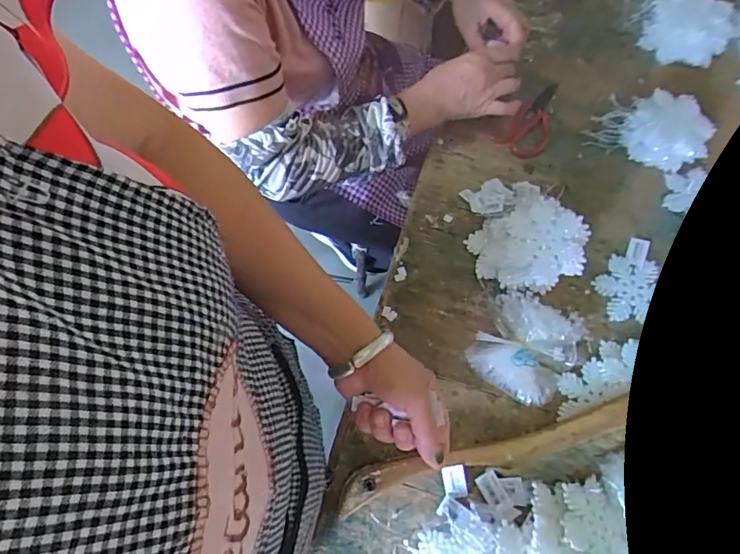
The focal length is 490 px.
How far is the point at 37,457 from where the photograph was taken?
0.400 ft

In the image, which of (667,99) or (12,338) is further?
(667,99)

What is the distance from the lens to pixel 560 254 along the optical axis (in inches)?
20.66

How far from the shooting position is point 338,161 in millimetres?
572

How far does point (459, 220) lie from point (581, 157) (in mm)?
185

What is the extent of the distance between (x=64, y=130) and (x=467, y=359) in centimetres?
45.9

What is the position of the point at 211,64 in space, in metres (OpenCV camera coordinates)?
(-0.155, -0.207, 0.476)

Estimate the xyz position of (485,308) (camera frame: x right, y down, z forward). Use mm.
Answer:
(135, 37, 573)

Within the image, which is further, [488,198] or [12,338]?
[488,198]

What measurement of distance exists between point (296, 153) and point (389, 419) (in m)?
0.316

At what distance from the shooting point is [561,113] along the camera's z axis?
67.4 cm

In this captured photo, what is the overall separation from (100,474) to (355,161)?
49.4 cm

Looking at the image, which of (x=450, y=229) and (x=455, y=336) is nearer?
(x=455, y=336)

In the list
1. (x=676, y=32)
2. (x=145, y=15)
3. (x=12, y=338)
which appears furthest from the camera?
(x=676, y=32)

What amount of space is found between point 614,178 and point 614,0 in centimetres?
32.2

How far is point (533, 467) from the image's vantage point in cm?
48.4

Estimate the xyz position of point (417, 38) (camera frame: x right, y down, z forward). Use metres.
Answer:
(0.100, -0.505, 1.034)

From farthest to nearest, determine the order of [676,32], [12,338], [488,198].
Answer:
[676,32]
[488,198]
[12,338]

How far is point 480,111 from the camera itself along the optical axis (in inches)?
24.08

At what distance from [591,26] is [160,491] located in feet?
2.712

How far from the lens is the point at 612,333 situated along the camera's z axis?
559 mm

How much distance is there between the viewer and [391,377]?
1.204ft

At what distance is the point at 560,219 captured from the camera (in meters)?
0.526
